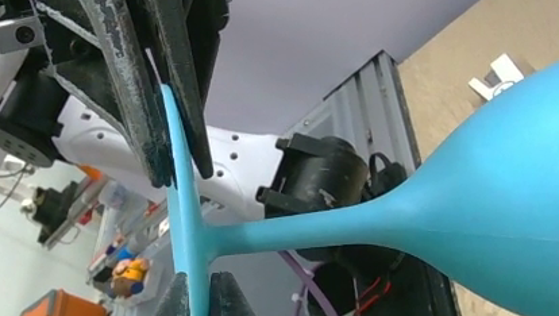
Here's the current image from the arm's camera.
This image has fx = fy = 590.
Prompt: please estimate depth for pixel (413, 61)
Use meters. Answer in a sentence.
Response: The estimated depth of pixel (413, 61) from the camera is 0.70 m.

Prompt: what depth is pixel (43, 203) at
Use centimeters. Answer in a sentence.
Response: In camera coordinates, pixel (43, 203) has a depth of 162 cm.

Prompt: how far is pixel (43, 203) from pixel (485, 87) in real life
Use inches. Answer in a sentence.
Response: The 3D distance between pixel (485, 87) and pixel (43, 203) comes to 55 in.

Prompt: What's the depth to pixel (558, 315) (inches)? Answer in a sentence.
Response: Along the camera's viewing axis, pixel (558, 315) is 6 in out.

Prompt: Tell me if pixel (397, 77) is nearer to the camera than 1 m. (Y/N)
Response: Y.

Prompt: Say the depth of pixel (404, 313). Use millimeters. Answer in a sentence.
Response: From the viewpoint of this photo, pixel (404, 313) is 493 mm away.

